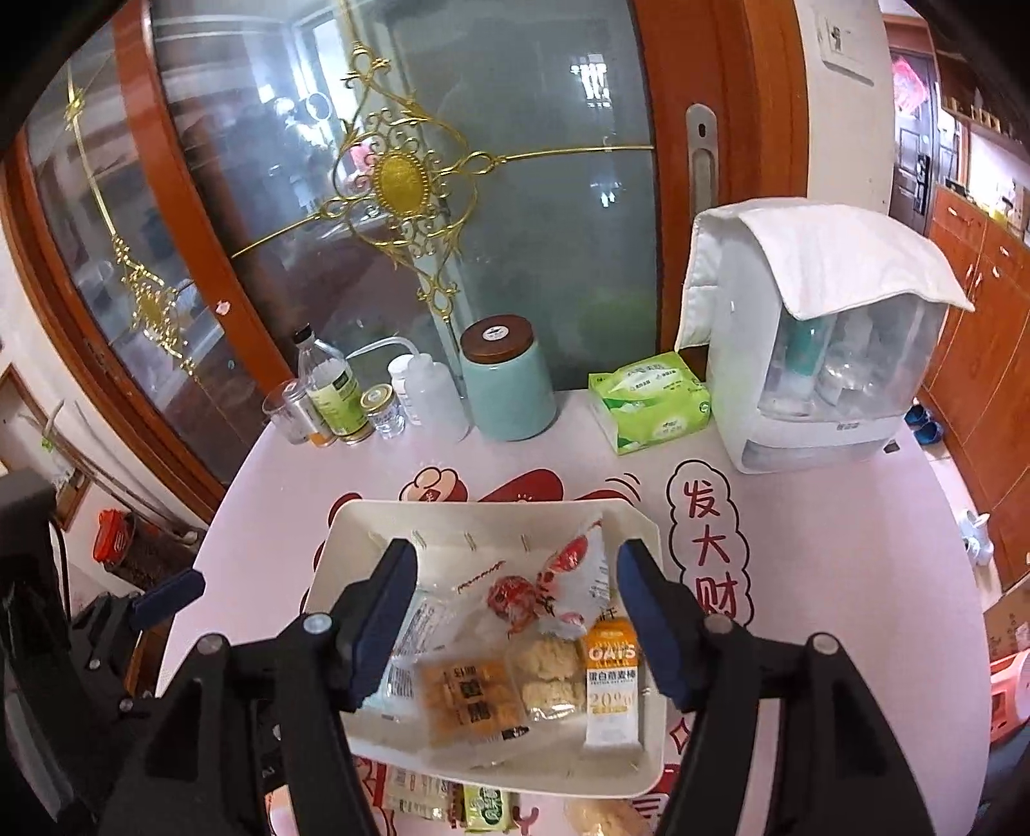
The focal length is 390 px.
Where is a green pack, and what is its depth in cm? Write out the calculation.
Position in the image: (652, 402)
Edges: (640, 361), (662, 441)
Size in the image = sqrt((662 - 640)^2 + (441 - 361)^2) = 83 px
Physical size ≈ 10.1 cm
Depth = focal length * physical size / size in the image = 390 * 10.1 / 83 = 47.5 cm
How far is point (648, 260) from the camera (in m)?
0.45
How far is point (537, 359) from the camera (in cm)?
45.4
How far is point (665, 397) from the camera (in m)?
0.43
